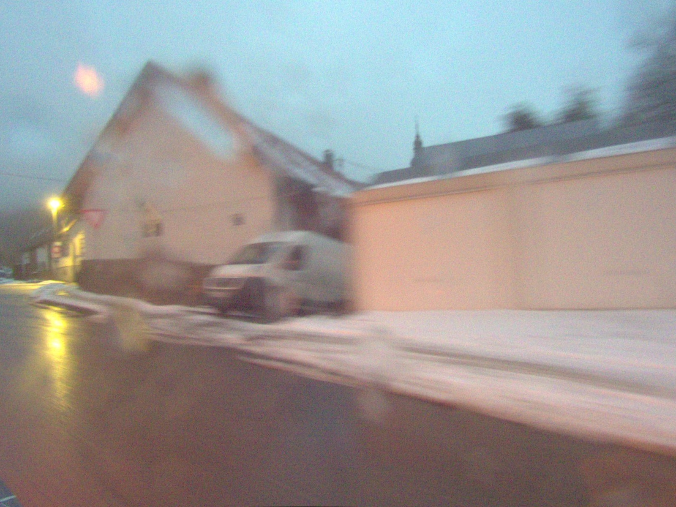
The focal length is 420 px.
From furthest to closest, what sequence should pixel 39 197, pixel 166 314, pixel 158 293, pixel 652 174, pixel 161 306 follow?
1. pixel 39 197
2. pixel 158 293
3. pixel 161 306
4. pixel 166 314
5. pixel 652 174

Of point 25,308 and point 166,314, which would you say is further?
point 25,308

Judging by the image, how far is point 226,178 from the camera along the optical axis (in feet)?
51.6

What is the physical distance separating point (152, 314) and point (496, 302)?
7518 mm

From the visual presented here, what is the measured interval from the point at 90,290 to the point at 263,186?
7.38 meters

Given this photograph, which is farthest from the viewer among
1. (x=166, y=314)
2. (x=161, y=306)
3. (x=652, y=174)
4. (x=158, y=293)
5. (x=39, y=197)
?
(x=39, y=197)

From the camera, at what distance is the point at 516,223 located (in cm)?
742

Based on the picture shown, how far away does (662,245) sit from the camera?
22.2 feet

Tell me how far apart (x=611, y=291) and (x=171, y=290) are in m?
10.4

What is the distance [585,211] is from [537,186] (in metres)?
0.81

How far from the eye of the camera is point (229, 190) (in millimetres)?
15695

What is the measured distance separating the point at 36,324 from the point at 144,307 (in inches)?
102

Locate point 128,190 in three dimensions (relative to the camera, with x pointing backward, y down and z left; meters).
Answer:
(-17.36, -2.61, 8.94)

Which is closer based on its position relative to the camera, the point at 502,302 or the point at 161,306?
the point at 502,302

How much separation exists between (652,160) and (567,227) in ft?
4.83

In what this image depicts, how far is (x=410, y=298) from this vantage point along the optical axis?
26.4 feet

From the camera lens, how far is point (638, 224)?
22.5ft

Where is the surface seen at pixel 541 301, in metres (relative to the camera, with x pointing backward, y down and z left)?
(-7.33, 0.77, -3.38)

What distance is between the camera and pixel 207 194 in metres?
16.0

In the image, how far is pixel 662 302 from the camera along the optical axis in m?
6.73

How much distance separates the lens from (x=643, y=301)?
683 cm

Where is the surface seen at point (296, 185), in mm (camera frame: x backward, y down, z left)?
(-16440, -2579, 1637)

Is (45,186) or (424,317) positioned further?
(45,186)
